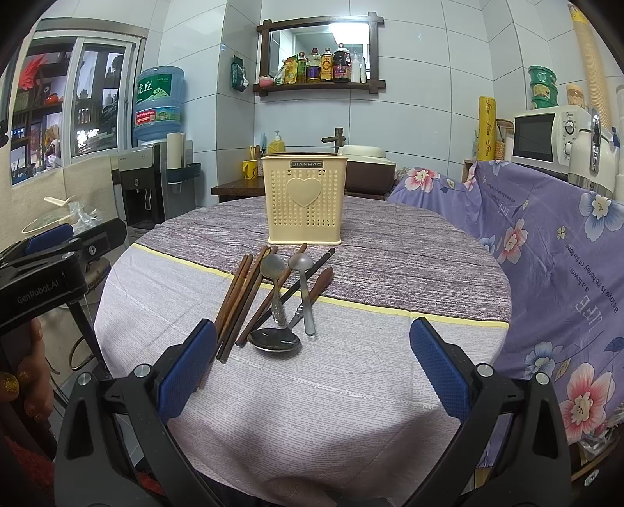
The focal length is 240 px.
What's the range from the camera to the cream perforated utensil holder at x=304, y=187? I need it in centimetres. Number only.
38.4
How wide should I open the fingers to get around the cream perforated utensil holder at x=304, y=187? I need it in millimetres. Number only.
131
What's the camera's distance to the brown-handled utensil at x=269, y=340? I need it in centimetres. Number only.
19.9
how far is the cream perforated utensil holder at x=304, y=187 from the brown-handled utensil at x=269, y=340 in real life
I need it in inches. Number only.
10.3
